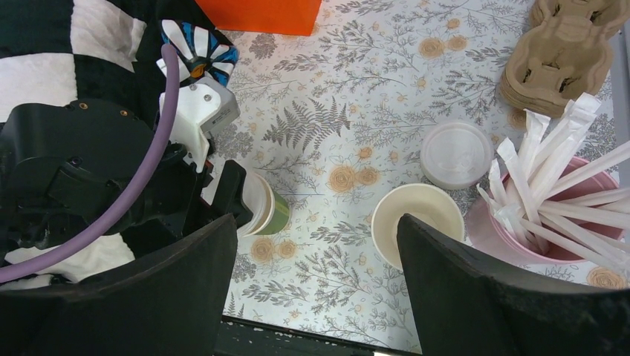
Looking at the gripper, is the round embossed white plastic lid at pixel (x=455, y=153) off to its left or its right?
right
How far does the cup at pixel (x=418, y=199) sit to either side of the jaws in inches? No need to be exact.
4 right
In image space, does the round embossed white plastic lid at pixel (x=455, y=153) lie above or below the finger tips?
above
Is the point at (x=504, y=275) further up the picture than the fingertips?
no
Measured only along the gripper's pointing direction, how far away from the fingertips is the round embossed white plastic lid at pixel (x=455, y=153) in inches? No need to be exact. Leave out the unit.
9
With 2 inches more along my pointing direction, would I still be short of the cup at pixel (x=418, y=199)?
yes
